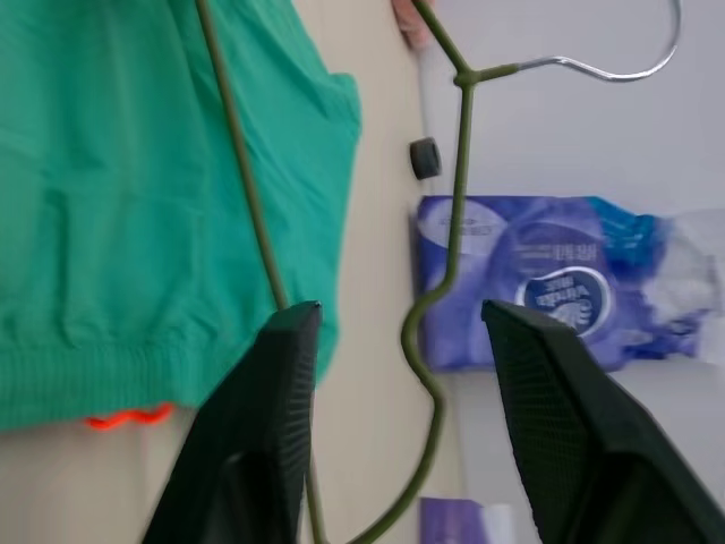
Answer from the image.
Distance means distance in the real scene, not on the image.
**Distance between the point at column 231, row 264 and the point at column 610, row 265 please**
50 centimeters

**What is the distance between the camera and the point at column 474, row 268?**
56 centimeters

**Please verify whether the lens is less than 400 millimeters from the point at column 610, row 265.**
No

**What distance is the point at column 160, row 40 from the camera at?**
22 centimeters

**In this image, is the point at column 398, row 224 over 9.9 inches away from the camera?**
Yes

